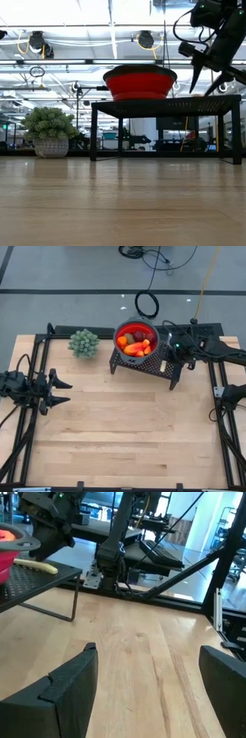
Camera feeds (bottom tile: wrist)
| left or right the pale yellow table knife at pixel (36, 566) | left |
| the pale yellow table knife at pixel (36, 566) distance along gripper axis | 363 mm |
